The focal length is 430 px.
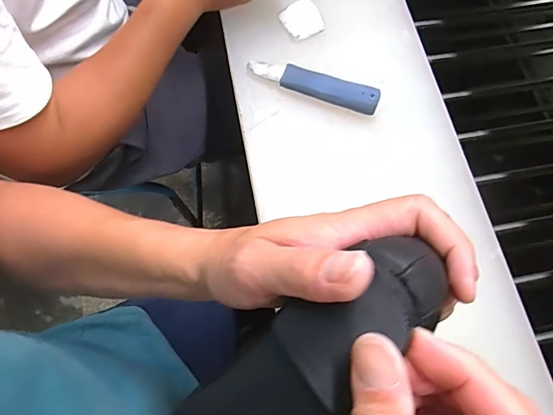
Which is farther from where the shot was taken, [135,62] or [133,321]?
[133,321]

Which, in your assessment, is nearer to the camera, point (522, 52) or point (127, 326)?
point (127, 326)

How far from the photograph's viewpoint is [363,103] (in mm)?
483

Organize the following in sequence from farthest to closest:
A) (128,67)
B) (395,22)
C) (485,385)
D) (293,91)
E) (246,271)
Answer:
(395,22)
(293,91)
(128,67)
(246,271)
(485,385)

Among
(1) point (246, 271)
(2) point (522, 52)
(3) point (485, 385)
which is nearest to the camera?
(3) point (485, 385)

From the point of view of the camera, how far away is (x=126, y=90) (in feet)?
1.470

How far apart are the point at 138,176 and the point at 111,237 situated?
1.313 feet

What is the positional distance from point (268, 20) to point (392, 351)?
47.6 centimetres

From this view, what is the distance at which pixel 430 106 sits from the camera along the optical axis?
49.8 centimetres

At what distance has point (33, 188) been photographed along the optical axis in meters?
0.359

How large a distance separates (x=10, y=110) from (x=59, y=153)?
0.071 m

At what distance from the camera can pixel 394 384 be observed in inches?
6.46

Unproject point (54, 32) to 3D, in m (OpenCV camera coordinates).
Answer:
(-0.251, -0.197, 0.484)

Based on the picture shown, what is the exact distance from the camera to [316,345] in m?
0.198

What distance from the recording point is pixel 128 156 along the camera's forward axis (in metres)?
0.649

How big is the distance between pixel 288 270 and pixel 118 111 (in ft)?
1.100

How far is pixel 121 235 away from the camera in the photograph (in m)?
0.302

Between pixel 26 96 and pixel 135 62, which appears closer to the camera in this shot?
pixel 26 96

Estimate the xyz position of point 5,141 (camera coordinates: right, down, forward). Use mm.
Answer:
(-239, -58, 377)

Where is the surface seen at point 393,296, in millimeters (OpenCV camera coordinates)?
(48, 36, 174)

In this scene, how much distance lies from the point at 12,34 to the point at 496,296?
0.507 meters

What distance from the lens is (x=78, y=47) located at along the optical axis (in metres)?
0.518

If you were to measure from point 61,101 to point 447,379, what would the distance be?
15.83 inches
